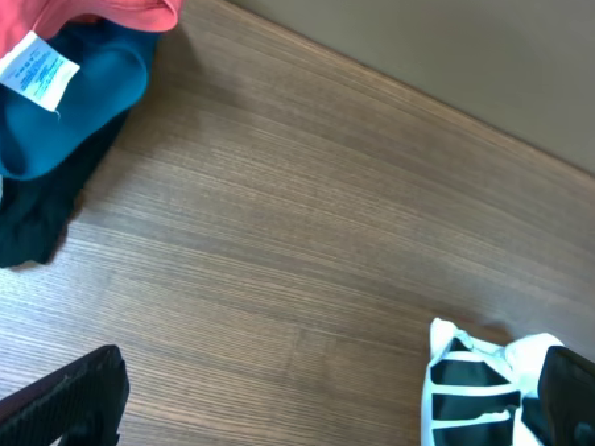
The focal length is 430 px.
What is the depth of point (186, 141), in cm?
38.7
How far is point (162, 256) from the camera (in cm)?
36.1
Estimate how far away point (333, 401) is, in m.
0.38
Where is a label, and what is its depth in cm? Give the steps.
Position in the image: (33, 70)
Endpoints: (18, 92), (49, 45)
Size in pixels = sqrt((49 - 18)^2 + (92 - 45)^2) = 56 px
Physical size ≈ 3.3 cm
Depth = focal length * physical size / size in pixels = 430 * 3.3 / 56 = 25.3 cm
